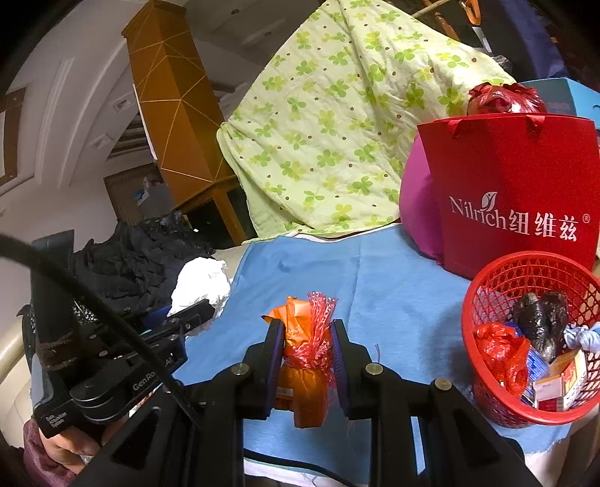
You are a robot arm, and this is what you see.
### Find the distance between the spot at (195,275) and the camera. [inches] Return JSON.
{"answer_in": 8}

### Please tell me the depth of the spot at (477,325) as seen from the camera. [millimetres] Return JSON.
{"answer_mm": 211}

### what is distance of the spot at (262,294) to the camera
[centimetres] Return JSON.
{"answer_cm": 73}

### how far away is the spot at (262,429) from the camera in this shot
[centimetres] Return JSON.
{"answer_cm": 29}

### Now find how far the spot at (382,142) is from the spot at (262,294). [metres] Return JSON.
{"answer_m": 0.85}

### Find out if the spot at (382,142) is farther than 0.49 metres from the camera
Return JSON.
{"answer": true}

